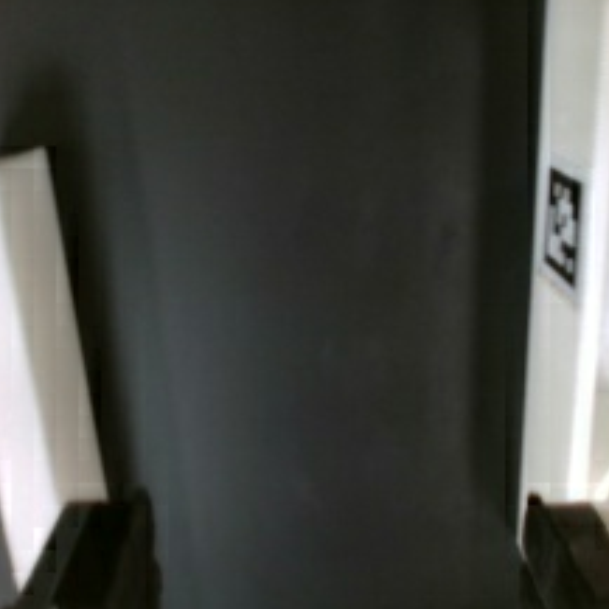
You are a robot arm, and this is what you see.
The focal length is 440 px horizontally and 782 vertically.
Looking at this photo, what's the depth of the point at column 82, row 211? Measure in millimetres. 168
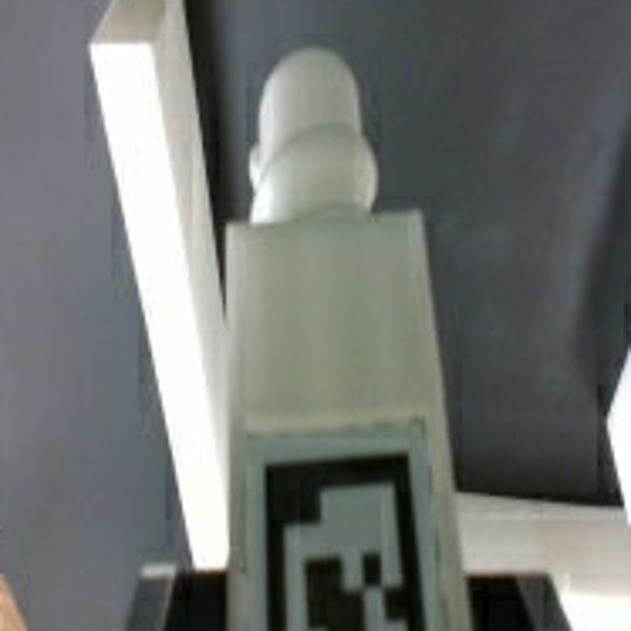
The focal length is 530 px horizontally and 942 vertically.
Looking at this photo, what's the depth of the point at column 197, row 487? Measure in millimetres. 248
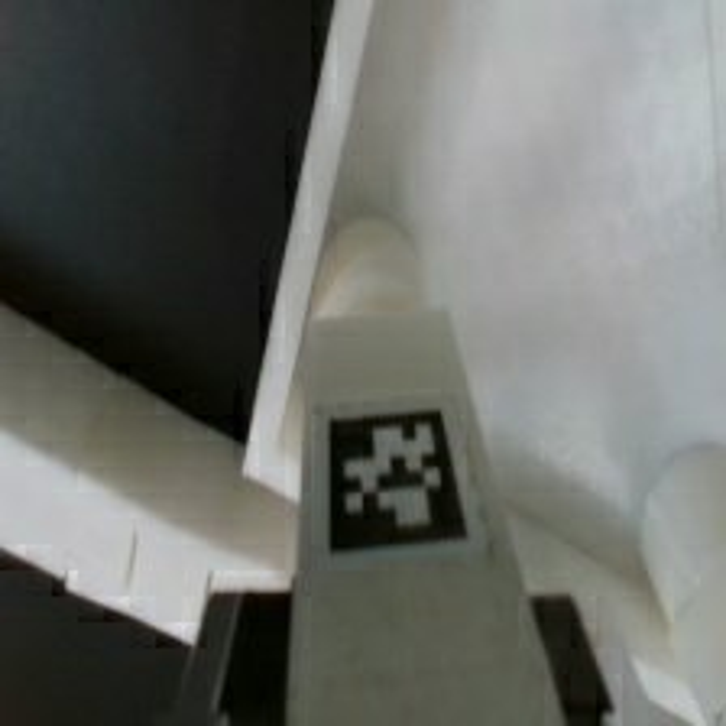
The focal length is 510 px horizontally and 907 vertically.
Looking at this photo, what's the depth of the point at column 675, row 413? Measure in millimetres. 159
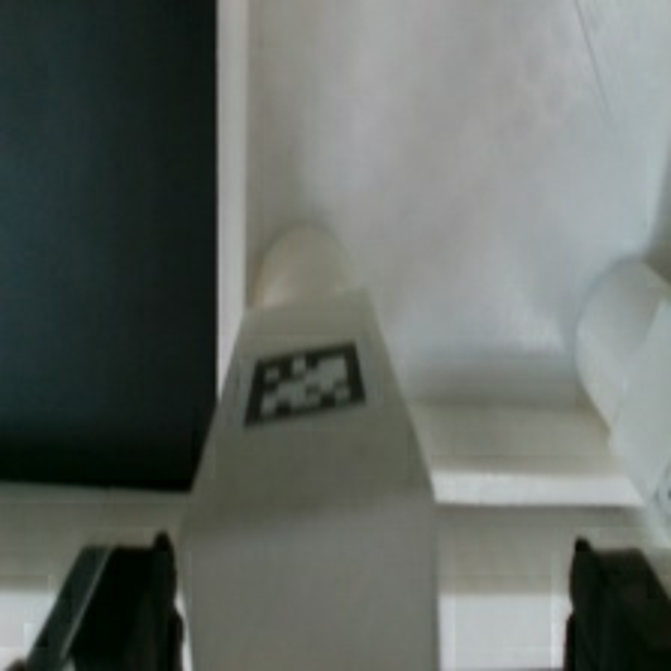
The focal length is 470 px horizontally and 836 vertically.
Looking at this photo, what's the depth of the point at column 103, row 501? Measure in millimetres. 152
